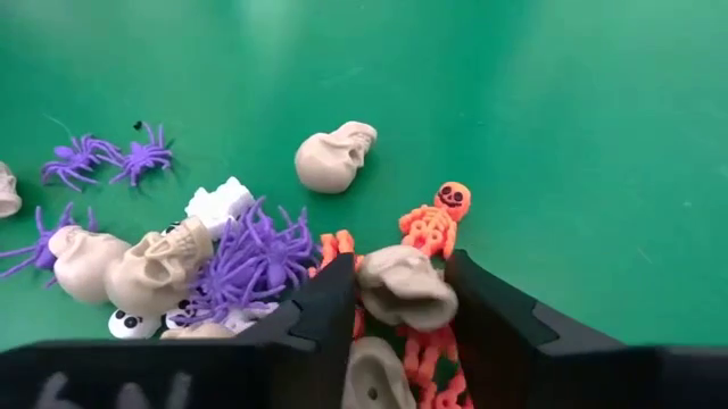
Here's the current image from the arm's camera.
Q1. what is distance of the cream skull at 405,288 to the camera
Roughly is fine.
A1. 9 centimeters

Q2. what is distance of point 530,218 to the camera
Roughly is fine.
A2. 13 centimeters

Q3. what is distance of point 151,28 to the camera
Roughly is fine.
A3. 21 centimeters

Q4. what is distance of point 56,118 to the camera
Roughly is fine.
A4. 18 centimeters

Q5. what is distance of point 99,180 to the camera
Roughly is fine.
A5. 16 centimeters

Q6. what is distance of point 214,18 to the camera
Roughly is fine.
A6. 21 centimeters

